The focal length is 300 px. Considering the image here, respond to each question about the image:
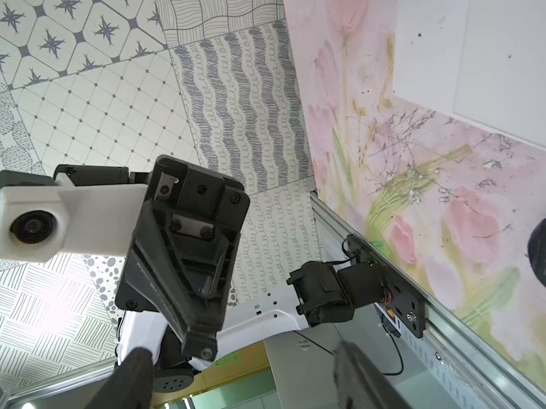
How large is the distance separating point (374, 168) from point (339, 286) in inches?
7.21

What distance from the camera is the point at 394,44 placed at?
1.128 ft

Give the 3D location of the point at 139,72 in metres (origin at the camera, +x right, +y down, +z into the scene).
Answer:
(-0.288, -0.265, 0.607)

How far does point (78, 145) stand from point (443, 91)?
667 millimetres

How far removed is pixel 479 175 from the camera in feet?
0.969

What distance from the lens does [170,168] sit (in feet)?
0.653

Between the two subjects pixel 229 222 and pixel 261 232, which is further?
pixel 261 232

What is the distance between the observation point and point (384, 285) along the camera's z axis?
20.11 inches

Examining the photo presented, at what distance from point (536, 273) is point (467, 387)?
0.225m

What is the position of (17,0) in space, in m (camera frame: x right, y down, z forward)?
(-0.489, -0.364, 0.507)

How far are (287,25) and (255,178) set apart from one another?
1.094ft

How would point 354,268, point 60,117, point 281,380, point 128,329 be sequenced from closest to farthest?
point 128,329 < point 354,268 < point 60,117 < point 281,380

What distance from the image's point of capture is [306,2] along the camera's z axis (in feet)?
1.662

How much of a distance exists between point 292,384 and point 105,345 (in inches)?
19.86

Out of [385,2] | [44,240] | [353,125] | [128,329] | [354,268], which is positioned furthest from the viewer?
[354,268]

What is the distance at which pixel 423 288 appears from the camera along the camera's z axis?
0.437m

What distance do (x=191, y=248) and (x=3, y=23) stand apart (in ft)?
2.192

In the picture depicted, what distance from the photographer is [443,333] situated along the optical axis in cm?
43.2

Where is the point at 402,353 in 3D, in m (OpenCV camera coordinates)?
(0.213, 0.233, 0.552)

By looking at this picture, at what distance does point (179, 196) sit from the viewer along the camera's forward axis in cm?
20.3

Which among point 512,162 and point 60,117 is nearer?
point 512,162

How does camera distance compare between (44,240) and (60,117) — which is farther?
(60,117)

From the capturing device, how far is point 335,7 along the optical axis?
1.414ft
